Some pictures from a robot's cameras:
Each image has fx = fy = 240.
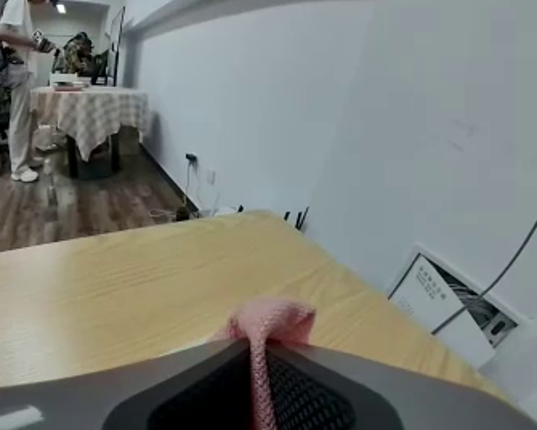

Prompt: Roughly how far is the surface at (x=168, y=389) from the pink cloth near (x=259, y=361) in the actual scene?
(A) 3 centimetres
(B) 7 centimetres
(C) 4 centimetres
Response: C

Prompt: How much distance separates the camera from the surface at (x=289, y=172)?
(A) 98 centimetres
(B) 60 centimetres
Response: A

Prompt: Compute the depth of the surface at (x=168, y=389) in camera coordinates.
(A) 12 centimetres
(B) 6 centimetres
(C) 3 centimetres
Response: B

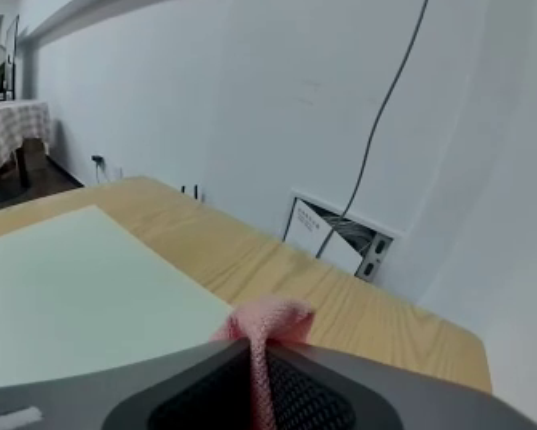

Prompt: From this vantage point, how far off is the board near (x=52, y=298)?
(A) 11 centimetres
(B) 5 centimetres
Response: A

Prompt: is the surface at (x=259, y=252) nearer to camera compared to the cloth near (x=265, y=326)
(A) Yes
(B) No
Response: B

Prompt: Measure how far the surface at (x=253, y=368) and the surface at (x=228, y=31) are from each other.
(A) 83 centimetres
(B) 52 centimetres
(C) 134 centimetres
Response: A

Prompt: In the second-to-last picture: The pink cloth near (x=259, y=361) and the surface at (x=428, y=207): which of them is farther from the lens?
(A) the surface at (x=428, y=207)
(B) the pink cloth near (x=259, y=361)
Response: A

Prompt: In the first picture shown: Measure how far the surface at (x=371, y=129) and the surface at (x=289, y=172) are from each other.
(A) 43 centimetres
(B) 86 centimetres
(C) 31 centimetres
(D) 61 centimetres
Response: A

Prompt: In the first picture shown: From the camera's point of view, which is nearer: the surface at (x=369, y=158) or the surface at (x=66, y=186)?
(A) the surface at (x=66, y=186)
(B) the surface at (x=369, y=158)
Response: B

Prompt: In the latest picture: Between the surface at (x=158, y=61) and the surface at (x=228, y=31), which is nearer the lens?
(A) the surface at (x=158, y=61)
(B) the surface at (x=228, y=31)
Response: B

